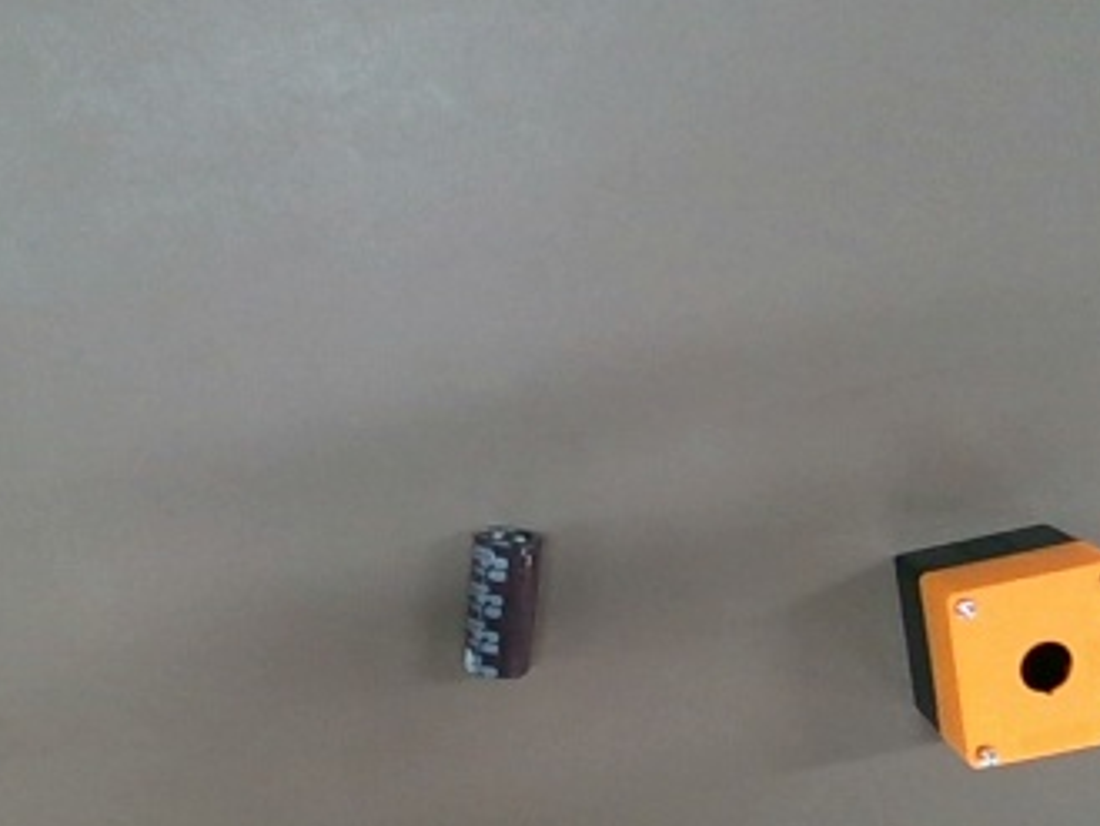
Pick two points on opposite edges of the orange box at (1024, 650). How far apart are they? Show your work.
Actual size ≈ 9.4 cm
Edge pixels: (1005, 532), (1041, 753)
Size in pixels = √((1041 - 1005)² + (753 - 532)²) = 224 px
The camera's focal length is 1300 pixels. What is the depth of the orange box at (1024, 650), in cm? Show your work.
Distance = focal length · actual size / size in pixels = 1300 · 9.4 / 224 = 54.6 cm
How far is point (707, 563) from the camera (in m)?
0.577
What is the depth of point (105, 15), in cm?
53.0
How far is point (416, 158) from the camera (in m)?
0.540
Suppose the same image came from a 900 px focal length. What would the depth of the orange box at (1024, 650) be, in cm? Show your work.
Distance = focal length · actual size / size in pixels = 900 · 9.4 / 224 = 37.8 cm
